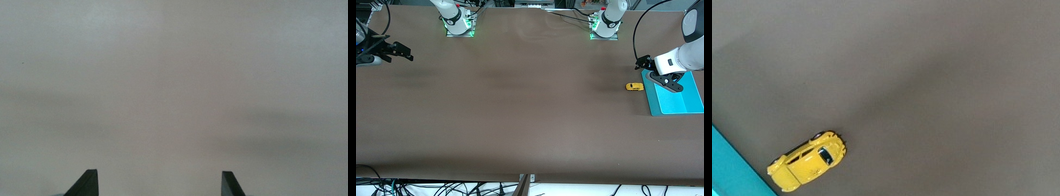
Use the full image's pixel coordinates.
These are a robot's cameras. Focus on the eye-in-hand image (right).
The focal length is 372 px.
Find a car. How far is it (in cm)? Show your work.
Location: (806, 161)
Opposite edges: (774, 181), (843, 141)
Apparent size = sqrt((843 - 774)**2 + (181 - 141)**2) = 80 px
Physical size ~ 10.2 cm
Depth = focal length * physical size / apparent size = 372 * 10.2 / 80 = 47.4 cm
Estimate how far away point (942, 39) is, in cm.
48.0
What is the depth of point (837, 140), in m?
0.49
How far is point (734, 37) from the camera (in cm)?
44.6
